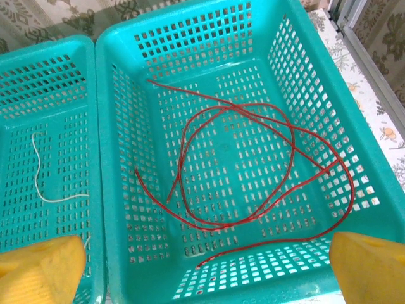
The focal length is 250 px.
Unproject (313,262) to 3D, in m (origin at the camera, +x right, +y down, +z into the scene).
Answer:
(0.096, 0.098, 0.216)

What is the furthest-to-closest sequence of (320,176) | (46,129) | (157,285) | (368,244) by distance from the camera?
1. (46,129)
2. (320,176)
3. (157,285)
4. (368,244)

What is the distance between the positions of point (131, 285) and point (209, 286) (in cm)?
7.1

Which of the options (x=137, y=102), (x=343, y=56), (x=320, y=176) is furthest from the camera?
(x=343, y=56)

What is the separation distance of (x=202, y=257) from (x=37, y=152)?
0.993 feet

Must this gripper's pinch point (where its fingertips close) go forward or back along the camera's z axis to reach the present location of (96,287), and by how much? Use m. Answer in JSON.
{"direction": "forward", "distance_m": 0.121}

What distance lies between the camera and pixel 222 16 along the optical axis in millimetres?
337

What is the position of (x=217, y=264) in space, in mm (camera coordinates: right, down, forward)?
(16, 130, 284)

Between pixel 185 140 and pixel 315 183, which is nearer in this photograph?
pixel 315 183

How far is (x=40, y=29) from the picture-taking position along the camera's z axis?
361 mm

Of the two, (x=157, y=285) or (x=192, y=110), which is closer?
(x=157, y=285)

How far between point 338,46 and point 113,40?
0.342 metres

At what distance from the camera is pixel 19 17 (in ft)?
1.118

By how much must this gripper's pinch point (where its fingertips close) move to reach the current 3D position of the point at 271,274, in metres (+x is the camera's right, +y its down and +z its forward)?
(0.058, 0.072, 0.122)

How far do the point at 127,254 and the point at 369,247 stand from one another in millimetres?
209

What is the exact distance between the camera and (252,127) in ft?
1.173

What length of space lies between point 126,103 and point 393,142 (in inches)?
14.03

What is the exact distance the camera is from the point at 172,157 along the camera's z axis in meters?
0.360

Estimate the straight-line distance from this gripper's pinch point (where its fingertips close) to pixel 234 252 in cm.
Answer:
22.7

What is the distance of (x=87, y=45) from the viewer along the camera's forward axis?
32.4 centimetres

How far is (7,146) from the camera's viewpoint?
0.412 meters

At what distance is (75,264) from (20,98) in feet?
1.350

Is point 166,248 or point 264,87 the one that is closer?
point 166,248

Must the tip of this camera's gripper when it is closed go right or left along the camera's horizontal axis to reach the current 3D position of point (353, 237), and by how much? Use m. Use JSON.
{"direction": "right", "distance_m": 0.050}

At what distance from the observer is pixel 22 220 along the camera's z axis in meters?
0.360

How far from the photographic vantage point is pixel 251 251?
0.967ft

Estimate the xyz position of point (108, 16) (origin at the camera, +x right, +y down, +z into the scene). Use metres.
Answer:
(-0.144, -0.203, 0.369)
